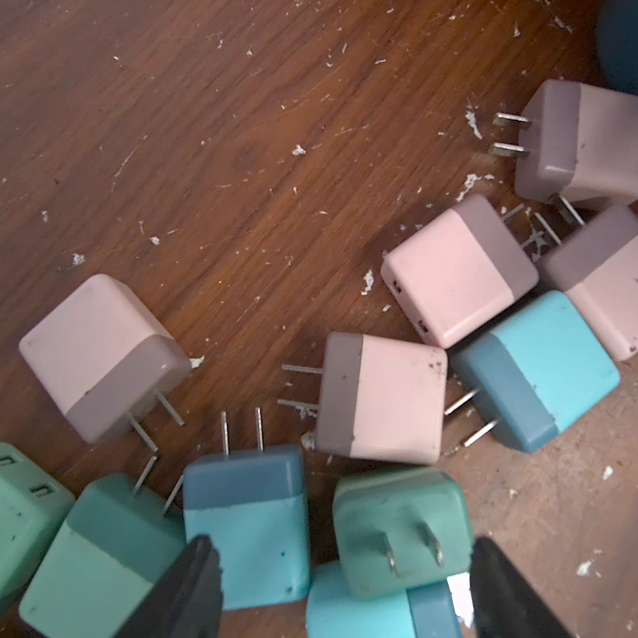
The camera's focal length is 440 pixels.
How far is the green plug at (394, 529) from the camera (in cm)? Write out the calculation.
True span ≈ 4.0 cm
Endpoints: (337, 541), (468, 515)
Apparent span = √((468 - 337)² + (541 - 515)²) = 134 px
Distance from the camera = focal length · true span / apparent span = 440 · 4.0 / 134 = 13.1 cm
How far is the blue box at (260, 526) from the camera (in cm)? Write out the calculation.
True span ≈ 4.0 cm
Endpoints: (187, 536), (307, 521)
Apparent span = √((307 - 187)² + (536 - 521)²) = 121 px
Distance from the camera = focal length · true span / apparent span = 440 · 4.0 / 121 = 14.5 cm
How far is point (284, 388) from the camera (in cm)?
18.2
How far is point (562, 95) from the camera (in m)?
0.177
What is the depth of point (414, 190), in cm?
19.8
